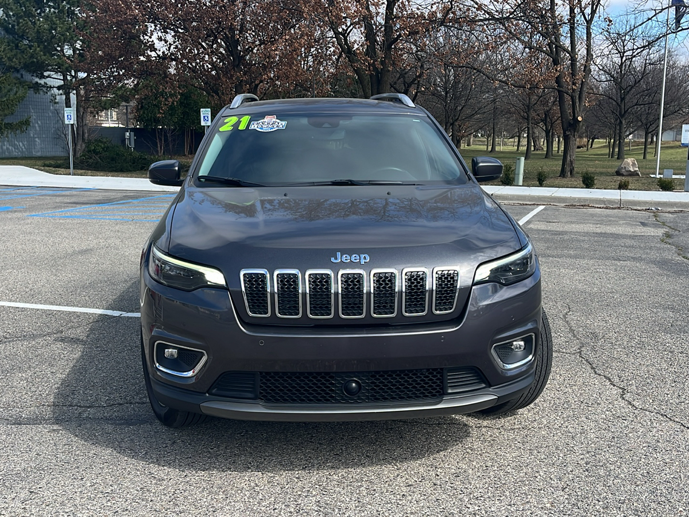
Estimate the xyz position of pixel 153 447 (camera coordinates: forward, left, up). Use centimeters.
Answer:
(355, 91, -91)

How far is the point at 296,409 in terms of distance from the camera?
3.17m

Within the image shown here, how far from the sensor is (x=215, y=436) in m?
3.69

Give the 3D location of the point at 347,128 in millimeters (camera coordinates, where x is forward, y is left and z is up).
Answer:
(4927, -20, 857)

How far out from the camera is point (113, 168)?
3139 centimetres

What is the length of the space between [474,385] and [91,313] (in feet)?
12.8

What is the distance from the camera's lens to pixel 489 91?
54.0m

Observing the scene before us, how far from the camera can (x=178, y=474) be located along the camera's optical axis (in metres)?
3.28

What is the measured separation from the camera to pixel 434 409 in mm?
3196

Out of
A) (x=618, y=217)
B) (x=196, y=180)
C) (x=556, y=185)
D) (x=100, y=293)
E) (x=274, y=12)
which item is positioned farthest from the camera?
(x=274, y=12)

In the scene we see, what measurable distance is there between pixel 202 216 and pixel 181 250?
0.37m

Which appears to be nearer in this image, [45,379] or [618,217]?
[45,379]

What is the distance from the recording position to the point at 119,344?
5209 mm

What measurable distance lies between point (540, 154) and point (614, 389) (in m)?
73.3

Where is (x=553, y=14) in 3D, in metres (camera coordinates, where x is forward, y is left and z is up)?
(23.38, -6.52, 7.62)

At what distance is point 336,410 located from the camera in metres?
3.16

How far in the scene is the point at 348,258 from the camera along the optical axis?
316 cm

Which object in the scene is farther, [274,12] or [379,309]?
[274,12]

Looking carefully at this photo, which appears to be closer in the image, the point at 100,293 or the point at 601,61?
the point at 100,293

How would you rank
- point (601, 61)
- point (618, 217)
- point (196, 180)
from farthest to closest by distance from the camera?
1. point (601, 61)
2. point (618, 217)
3. point (196, 180)

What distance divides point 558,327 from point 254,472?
3.27 metres

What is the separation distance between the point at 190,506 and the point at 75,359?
2.26m

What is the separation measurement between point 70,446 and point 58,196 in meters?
15.7
